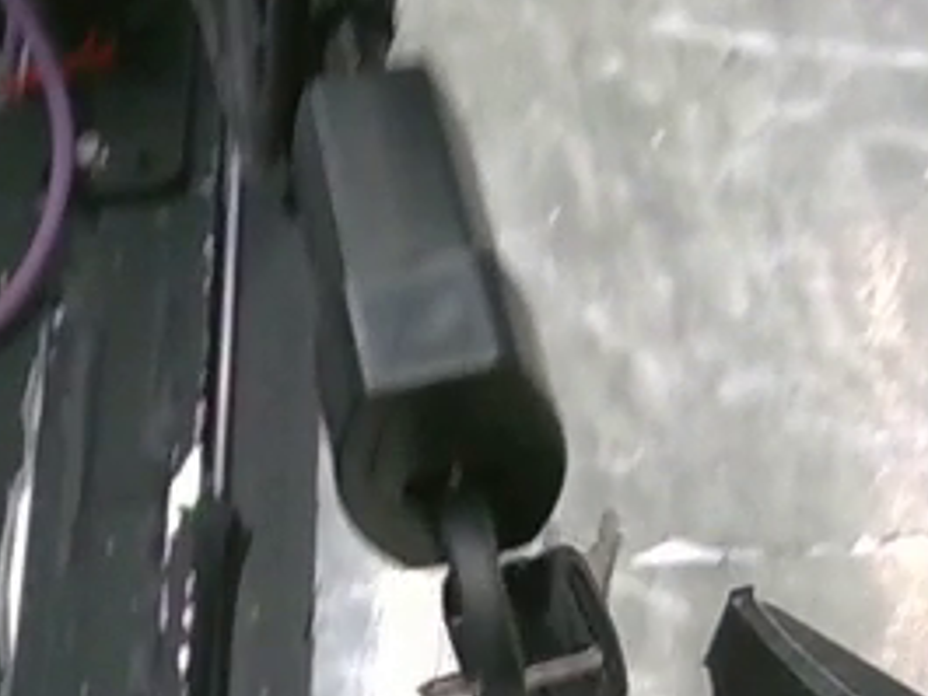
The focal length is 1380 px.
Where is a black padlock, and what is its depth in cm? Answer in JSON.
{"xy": [428, 365], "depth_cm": 15.0}
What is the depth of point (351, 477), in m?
0.16
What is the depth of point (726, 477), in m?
0.42
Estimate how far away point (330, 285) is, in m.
0.16
